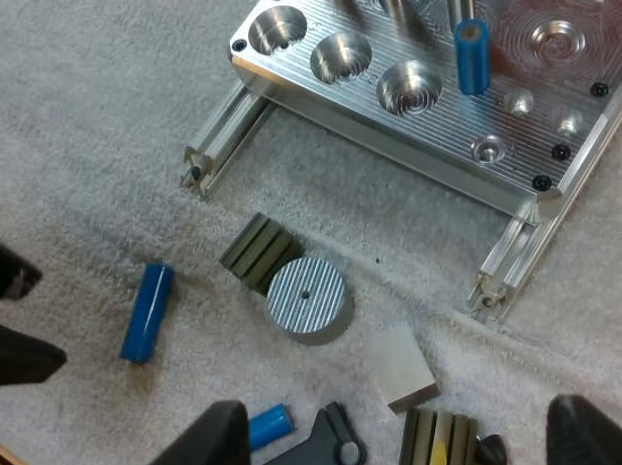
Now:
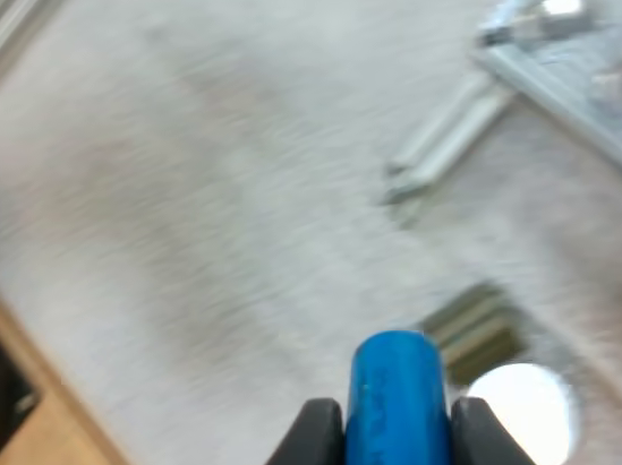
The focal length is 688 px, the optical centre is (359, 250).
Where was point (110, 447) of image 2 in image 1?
out of view
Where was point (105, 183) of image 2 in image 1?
out of view
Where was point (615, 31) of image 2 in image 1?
[317, 33]
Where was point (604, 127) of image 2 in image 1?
[319, 89]
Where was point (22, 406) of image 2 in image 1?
out of view
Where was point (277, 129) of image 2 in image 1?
[95, 151]
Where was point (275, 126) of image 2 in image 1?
[94, 149]
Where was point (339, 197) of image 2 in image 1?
[151, 189]
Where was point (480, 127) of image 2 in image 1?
[248, 118]
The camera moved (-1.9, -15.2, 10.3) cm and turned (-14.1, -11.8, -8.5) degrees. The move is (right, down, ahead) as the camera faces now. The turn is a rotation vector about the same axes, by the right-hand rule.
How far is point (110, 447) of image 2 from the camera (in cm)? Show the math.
Same point in image 1: out of view, so can't triangulate
Estimated depth ≈ 41.6 cm
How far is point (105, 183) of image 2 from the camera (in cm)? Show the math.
Same point in image 1: out of view, so can't triangulate
Estimated depth ≈ 45.0 cm
